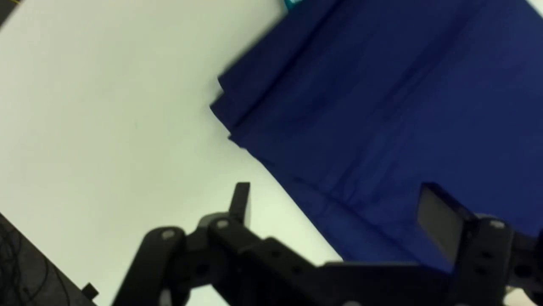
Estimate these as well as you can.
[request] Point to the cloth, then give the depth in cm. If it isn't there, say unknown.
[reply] (382, 127), 25 cm
